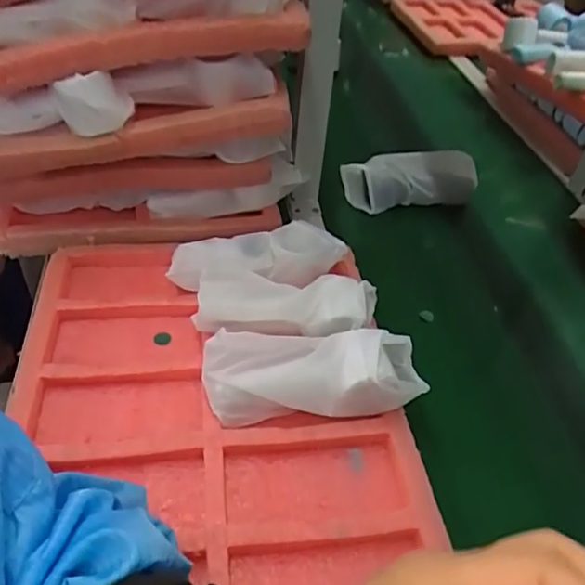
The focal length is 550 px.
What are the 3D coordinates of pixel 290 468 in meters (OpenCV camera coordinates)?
(-0.002, 0.147, 0.461)

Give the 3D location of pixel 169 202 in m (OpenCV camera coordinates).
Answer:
(-0.149, -0.109, 0.671)

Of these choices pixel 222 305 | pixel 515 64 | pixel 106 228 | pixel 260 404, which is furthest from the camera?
pixel 515 64

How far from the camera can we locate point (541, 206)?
92.2 centimetres

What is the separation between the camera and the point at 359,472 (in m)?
0.46

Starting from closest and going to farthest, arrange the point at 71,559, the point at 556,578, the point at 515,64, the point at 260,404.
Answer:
1. the point at 556,578
2. the point at 71,559
3. the point at 260,404
4. the point at 515,64

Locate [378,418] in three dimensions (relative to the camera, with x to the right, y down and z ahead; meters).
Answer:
(0.074, 0.109, 0.479)

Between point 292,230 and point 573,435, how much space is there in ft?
1.53

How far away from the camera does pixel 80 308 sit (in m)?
0.54

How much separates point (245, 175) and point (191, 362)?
0.24 meters

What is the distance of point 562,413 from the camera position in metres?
0.73

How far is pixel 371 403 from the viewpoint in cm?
47.0

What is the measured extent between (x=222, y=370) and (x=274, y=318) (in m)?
0.07

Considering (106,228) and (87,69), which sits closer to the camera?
(87,69)

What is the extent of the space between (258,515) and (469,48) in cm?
114.1

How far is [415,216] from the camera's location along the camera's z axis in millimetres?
808

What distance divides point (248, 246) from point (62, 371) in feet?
0.73

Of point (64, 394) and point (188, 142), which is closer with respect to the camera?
point (64, 394)

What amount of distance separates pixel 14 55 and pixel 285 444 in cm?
42.0

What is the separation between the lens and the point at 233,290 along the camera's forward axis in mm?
520

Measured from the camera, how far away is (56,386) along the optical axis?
49.2 cm

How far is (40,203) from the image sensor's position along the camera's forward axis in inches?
25.20
